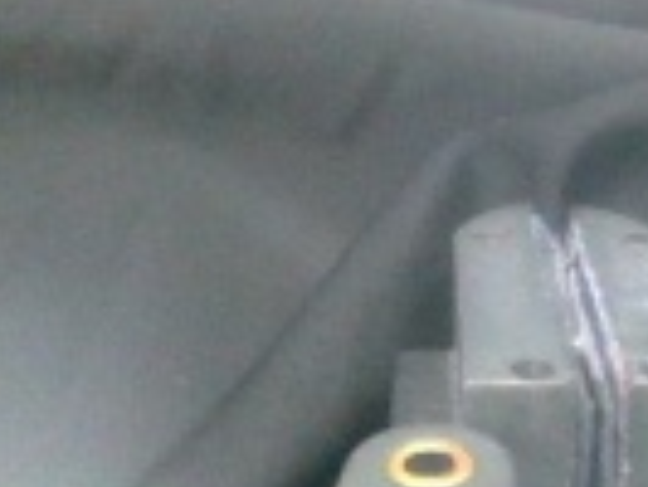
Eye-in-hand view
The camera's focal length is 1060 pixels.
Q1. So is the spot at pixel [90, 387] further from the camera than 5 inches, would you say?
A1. no

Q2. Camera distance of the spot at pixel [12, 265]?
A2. approximately 4.5 inches

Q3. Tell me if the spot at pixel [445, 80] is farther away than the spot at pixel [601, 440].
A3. yes

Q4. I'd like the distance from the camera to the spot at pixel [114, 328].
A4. approximately 4.2 inches

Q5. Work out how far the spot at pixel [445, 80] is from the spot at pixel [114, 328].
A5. approximately 1.8 inches

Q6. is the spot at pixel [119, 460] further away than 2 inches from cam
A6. yes

